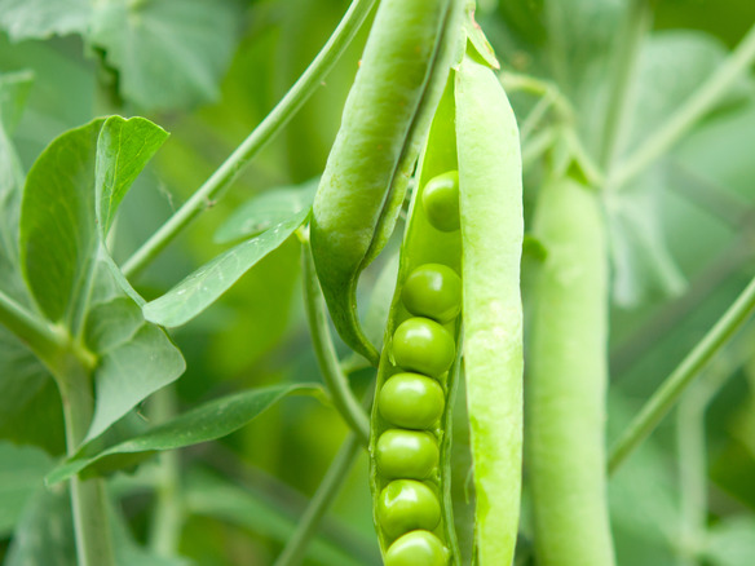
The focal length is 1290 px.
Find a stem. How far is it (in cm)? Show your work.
Pixel: (327, 348)
Edge pixels: (301, 242), (358, 436)
Apparent size = √((358 − 301)² + (436 − 242)²) = 202 px
True size ≈ 2.9 cm
Distance from the camera = focal length × true size ÷ apparent size = 1290 × 2.9 ÷ 202 = 18.5 cm
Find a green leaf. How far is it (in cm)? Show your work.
Pixel: (185, 428)
Edge pixels: (45, 477), (319, 387)
Apparent size = √((319 − 45)² + (477 − 387)²) = 288 px
True size ≈ 4.2 cm
Distance from the camera = focal length × true size ÷ apparent size = 1290 × 4.2 ÷ 288 = 18.8 cm
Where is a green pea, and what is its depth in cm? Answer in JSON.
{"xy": [411, 401], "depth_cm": 16.6}
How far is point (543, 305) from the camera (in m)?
0.210
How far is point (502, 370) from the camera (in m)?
0.160
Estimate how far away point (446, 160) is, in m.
0.173
